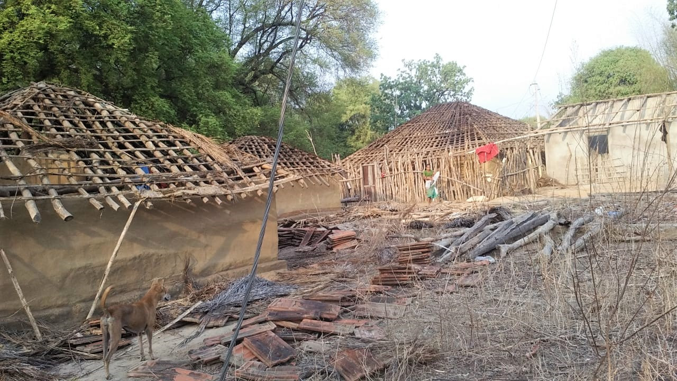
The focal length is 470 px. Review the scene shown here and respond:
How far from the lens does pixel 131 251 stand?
7.00 meters

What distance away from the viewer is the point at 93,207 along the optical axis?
21.9 feet

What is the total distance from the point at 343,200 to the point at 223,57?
7789 mm

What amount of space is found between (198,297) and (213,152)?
2.74 meters

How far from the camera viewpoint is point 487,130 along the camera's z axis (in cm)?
2164

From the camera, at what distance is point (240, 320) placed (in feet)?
9.33

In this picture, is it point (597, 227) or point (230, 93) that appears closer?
point (597, 227)

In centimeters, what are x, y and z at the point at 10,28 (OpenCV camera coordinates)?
(-893, -440, 1266)

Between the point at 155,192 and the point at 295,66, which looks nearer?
the point at 155,192

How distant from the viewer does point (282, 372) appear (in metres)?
4.11

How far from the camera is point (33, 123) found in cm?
745

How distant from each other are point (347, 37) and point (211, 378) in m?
24.2

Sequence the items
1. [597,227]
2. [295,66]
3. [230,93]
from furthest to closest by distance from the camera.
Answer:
[295,66]
[230,93]
[597,227]

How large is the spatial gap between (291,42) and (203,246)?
1970 centimetres

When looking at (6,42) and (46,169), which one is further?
(6,42)

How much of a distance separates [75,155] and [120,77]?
30.7 feet

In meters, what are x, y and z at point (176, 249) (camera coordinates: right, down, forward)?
(-2.63, 0.96, 7.59)

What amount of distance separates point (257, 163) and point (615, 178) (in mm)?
6228

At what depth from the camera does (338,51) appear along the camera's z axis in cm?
2592

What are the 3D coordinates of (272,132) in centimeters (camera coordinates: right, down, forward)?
(-341, -300, 2408)

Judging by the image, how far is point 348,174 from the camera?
72.6ft

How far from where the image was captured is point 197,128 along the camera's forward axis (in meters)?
16.9

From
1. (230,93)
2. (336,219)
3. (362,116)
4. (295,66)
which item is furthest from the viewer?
(362,116)
